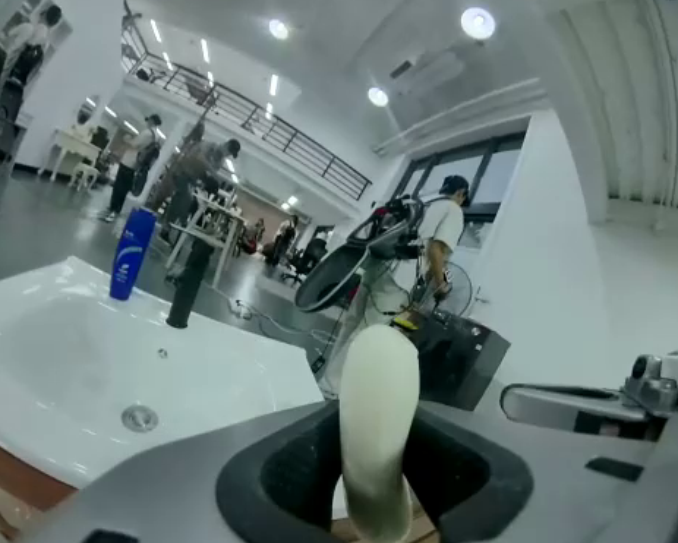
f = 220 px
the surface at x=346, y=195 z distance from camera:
6.19 metres.
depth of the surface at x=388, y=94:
4.64 metres.
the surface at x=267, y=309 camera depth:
2.32 metres.
